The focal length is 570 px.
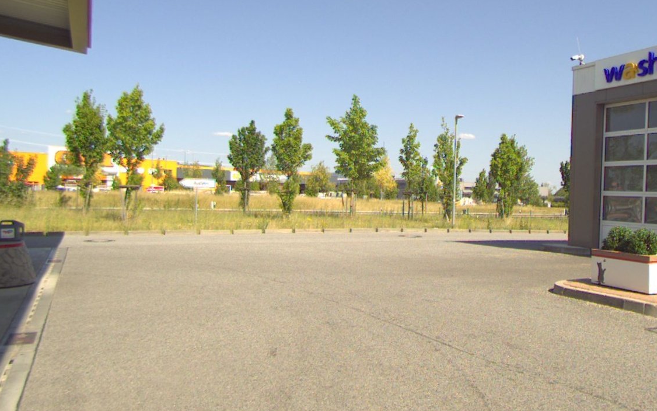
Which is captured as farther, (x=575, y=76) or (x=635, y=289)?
(x=575, y=76)

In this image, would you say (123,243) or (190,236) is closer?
(123,243)

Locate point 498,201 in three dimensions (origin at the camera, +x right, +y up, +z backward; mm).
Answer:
(10564, 208, -35035)

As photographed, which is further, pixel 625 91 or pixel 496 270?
pixel 625 91

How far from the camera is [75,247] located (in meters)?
13.5

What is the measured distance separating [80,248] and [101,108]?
16403mm

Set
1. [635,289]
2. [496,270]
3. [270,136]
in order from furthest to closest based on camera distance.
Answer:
[270,136] > [496,270] > [635,289]

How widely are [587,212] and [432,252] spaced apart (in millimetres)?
4170

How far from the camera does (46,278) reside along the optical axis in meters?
9.06

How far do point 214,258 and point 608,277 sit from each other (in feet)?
23.6

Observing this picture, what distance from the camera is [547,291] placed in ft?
26.2

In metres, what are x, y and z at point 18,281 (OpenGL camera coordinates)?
(-4.43, -1.05, -8.62)

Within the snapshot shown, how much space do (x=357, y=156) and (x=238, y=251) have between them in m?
18.4

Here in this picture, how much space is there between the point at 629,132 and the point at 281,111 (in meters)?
16.4

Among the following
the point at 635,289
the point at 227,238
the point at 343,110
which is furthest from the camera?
the point at 343,110

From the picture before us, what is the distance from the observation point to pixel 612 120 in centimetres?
1467

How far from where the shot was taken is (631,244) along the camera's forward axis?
7.49m

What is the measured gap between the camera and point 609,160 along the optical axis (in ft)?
43.4

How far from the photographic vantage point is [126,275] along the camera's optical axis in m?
9.39

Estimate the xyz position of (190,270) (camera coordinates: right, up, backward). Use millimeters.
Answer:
(-2301, -1044, -9853)

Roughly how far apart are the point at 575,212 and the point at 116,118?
57.1 ft

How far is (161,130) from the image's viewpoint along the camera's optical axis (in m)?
24.0

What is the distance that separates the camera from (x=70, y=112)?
92.8 feet
